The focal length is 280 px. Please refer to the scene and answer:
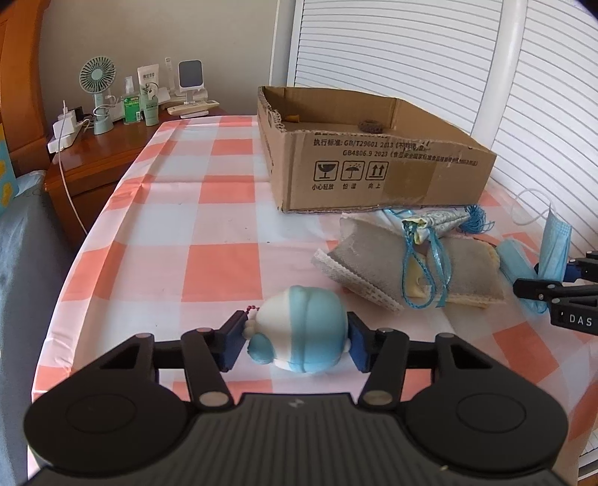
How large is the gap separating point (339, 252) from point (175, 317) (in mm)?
117

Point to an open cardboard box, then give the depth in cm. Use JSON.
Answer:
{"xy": [374, 161], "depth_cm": 22.8}

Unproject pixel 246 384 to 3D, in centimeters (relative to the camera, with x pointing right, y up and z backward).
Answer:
(-2.7, -7.2, -13.8)

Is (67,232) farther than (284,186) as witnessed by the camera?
Yes

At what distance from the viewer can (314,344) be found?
116 mm

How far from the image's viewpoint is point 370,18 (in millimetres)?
536

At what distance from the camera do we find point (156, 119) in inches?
22.42

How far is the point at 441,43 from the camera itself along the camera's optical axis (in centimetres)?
42.5

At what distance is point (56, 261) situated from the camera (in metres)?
0.400

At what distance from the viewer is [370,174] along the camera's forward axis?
0.237 m

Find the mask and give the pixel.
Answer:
(553,251)

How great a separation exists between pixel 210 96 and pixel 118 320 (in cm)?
94.0

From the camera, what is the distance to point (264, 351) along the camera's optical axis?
12.0cm

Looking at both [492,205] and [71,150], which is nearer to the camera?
[492,205]

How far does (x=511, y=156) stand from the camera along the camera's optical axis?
38.6 centimetres

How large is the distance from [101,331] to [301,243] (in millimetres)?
165

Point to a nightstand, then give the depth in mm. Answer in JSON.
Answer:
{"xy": [97, 150], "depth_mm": 473}

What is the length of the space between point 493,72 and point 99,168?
789 mm

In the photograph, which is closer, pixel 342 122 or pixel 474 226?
pixel 474 226

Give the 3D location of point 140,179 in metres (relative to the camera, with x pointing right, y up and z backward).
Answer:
(-0.173, 0.080, -0.269)
